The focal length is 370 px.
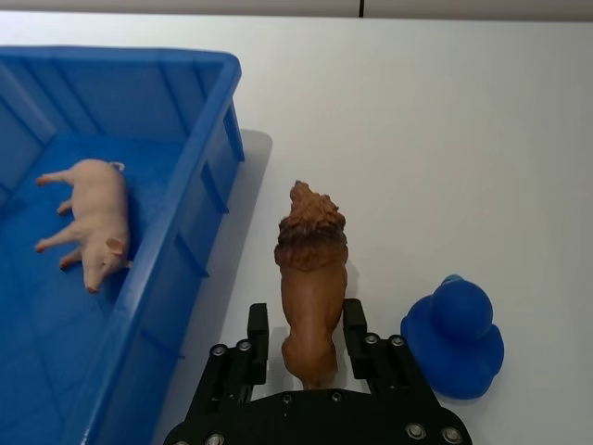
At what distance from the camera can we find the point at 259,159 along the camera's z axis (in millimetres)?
271

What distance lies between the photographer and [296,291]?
6.45 inches

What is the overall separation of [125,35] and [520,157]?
1.258 ft

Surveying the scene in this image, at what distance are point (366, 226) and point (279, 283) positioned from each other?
0.067m

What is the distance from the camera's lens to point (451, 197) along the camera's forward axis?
242 mm

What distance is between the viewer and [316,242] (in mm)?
163

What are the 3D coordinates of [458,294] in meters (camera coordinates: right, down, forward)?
(0.072, 0.031, 0.160)

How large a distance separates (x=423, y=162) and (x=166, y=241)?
0.617ft

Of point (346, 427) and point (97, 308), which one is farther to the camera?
point (97, 308)

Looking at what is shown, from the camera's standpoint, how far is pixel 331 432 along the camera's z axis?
99 millimetres

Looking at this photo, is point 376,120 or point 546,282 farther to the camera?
point 376,120

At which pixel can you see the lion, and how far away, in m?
(312,279), 0.164 m

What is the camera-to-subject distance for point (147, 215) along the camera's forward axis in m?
0.242

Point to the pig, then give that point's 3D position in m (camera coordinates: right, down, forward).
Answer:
(94, 218), at (-0.114, -0.003, 0.206)

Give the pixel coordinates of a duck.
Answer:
(454, 335)

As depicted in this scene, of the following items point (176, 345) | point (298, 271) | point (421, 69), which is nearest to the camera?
point (298, 271)

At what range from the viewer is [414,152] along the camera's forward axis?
0.266m

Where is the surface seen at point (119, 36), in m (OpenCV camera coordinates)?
(-0.182, -0.193, 0.374)

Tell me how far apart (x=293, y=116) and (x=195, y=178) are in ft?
0.471

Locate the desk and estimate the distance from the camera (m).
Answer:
[463,139], 0.270 m

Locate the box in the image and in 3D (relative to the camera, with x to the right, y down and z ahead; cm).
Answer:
(199, 198), at (-5.1, -1.3, 19.6)

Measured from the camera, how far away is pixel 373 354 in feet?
0.464
